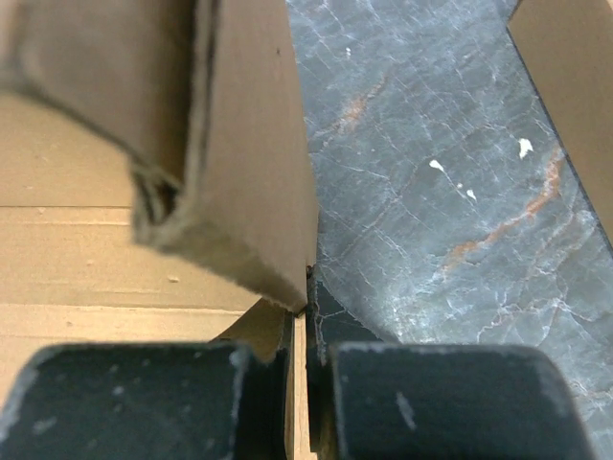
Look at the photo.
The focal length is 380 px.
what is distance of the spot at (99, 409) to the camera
3.1 centimeters
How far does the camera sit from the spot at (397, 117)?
21.4 centimeters
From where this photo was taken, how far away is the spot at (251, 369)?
3.6 centimeters
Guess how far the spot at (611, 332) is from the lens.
18.5 centimeters
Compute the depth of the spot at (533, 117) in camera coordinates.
20.3 centimeters
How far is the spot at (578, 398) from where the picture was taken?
18.3 centimeters
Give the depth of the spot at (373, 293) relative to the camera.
20.4 centimeters
